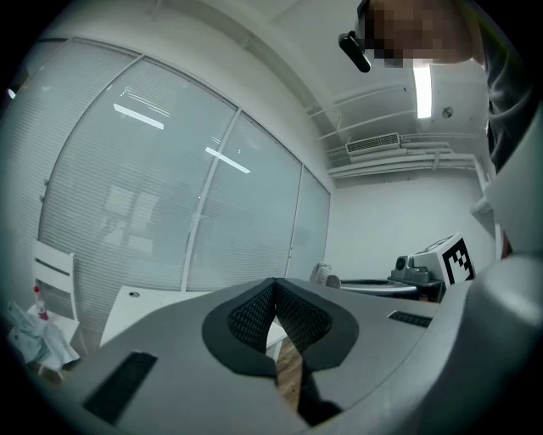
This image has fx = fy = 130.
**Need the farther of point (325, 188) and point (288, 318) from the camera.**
point (325, 188)

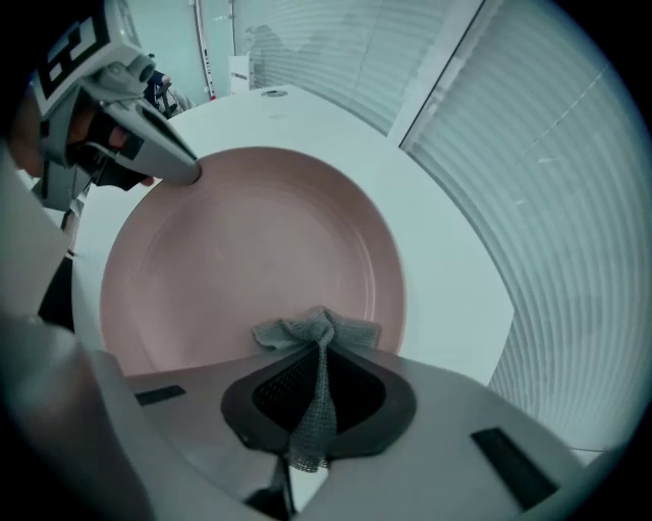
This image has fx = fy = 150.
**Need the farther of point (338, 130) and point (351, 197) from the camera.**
point (338, 130)

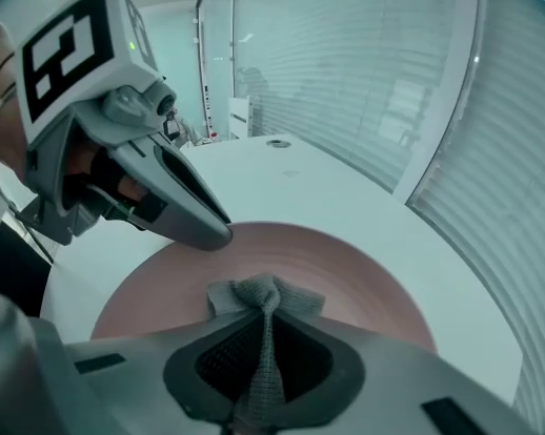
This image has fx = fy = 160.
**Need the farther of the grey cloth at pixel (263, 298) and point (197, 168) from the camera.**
point (197, 168)

